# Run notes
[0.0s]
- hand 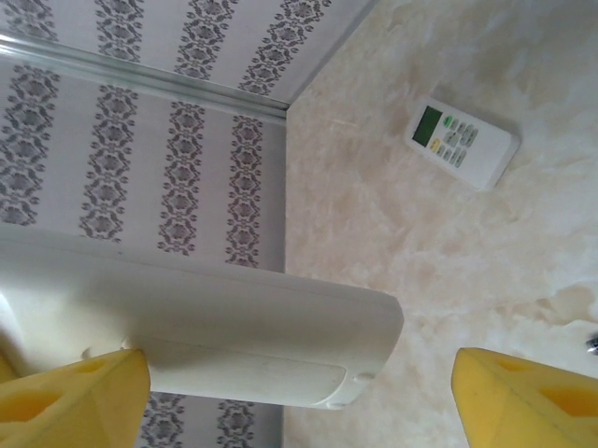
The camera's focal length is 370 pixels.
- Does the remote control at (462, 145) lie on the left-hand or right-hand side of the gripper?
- Right.
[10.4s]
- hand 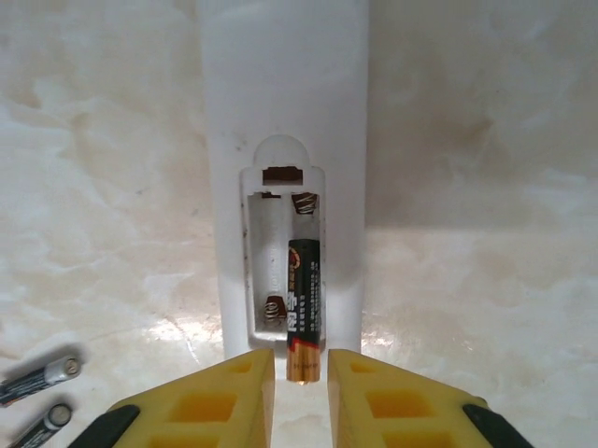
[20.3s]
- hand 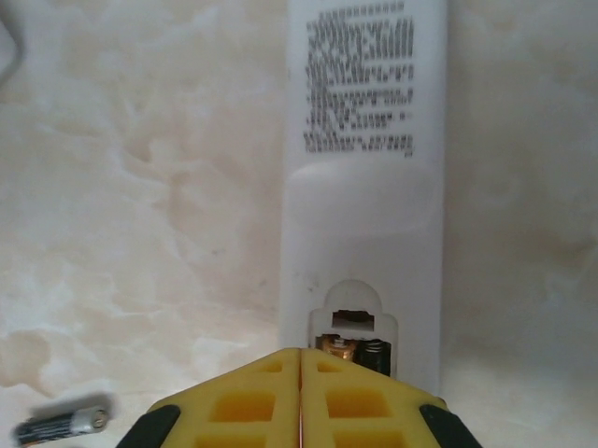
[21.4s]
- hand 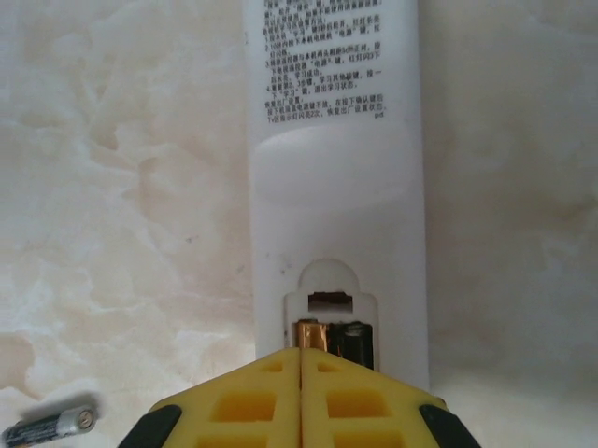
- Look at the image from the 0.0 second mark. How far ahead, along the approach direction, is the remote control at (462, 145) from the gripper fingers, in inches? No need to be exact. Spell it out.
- Eleven inches.
